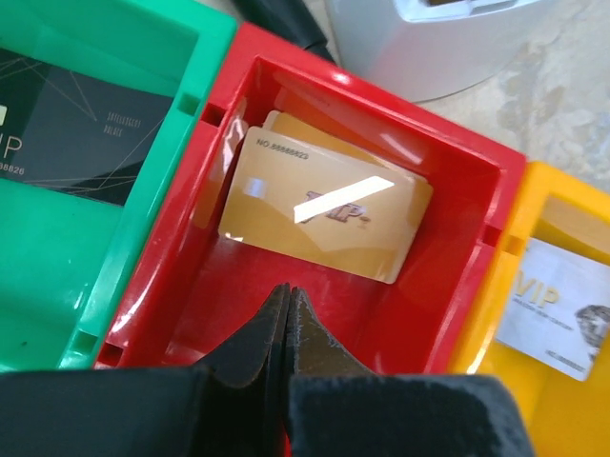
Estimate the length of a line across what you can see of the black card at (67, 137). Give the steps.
Real size ≈ 5.5 cm
Endpoints: (53, 189), (86, 75)
Size in the image = sqrt((86 - 53)^2 + (189 - 75)^2) = 119 px
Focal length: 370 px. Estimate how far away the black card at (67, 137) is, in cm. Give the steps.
Distance from the camera = focal length * real size / size in the image = 370 * 5.5 / 119 = 17.1 cm
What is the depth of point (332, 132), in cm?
17.4
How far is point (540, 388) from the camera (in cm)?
22.3
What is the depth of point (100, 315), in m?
0.125
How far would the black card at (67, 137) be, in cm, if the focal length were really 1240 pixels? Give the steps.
Distance from the camera = focal length * real size / size in the image = 1240 * 5.5 / 119 = 57.3 cm
